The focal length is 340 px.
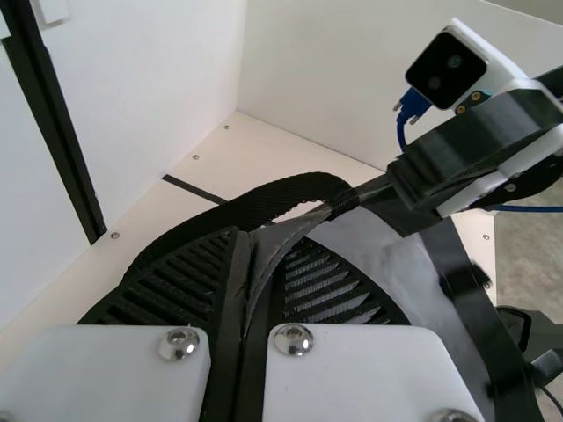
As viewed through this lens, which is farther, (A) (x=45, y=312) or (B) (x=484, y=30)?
(B) (x=484, y=30)

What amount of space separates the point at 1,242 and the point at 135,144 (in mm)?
248

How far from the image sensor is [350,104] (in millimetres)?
778

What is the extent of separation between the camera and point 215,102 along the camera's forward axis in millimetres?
805

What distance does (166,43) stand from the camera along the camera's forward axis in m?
0.56

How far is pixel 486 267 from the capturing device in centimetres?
71.8

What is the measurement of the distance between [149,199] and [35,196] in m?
0.24

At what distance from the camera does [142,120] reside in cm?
58.5

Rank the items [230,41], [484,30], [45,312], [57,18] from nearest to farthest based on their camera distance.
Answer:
[57,18], [45,312], [484,30], [230,41]

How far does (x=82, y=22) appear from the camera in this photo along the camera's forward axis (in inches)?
16.03

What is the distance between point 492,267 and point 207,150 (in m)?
0.68

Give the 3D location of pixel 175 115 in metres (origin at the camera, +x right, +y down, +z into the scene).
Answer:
(-0.208, -0.178, 0.673)

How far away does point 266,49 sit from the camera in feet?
2.57

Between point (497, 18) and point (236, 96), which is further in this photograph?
point (236, 96)

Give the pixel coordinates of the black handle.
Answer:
(264, 200)

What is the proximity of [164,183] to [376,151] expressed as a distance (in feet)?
1.62

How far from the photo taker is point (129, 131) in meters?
0.57

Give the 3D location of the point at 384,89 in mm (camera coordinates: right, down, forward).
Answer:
(219, -248, 725)
